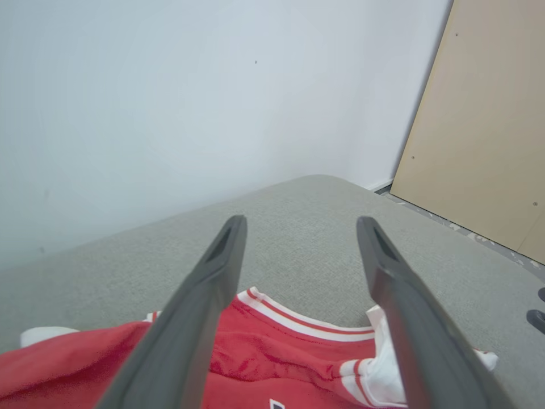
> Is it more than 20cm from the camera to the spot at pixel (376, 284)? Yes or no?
No
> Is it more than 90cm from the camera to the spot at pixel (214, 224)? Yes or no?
No
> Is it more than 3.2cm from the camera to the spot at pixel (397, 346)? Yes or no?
Yes
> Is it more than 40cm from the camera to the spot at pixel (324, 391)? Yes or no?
No
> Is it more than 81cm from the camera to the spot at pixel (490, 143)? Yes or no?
Yes
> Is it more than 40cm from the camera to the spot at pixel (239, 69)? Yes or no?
Yes
